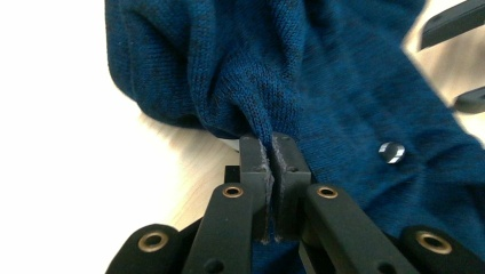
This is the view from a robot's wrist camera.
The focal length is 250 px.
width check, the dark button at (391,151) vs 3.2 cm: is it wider No.
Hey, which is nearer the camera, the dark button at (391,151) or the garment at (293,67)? The garment.
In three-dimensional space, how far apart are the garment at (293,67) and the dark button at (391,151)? Roughly 112 mm.
